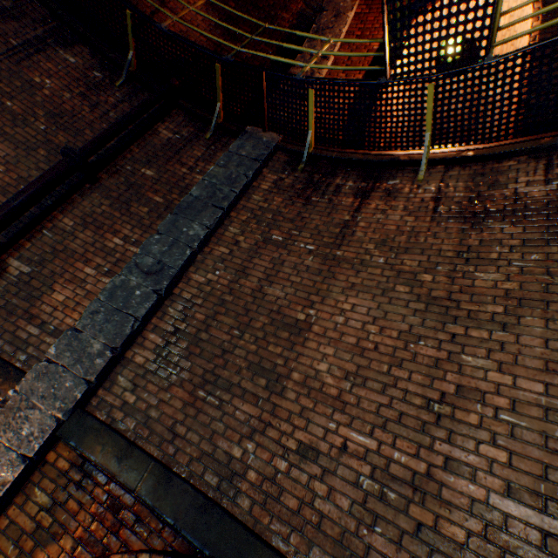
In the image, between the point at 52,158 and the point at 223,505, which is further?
the point at 52,158

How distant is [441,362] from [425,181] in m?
2.63

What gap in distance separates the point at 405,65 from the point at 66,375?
527 cm

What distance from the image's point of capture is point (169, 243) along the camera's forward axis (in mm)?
3785

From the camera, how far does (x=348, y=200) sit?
163 inches

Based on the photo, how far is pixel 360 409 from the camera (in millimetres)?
2445

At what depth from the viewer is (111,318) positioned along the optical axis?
325 centimetres

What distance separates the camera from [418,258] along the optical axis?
10.4ft

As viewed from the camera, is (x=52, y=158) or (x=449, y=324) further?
(x=52, y=158)

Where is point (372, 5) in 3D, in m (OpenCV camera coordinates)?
(1.98, -5.77, 5.89)

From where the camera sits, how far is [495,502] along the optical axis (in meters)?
1.78

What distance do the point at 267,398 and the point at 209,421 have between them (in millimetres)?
609

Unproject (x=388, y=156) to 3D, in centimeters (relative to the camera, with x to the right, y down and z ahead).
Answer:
(170, -190, 434)

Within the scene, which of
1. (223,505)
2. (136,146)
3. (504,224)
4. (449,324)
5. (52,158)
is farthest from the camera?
(136,146)

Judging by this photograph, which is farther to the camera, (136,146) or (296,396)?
(136,146)

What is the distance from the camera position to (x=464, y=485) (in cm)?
190

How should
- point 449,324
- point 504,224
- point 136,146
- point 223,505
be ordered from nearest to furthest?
point 223,505
point 449,324
point 504,224
point 136,146

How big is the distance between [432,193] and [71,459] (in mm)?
5086

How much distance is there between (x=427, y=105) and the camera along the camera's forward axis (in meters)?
3.59

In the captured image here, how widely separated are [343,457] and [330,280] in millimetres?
1821

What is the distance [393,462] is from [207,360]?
6.58 ft

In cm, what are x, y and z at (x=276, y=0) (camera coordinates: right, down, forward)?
(-5, -619, 620)

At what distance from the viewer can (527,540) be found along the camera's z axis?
163 centimetres
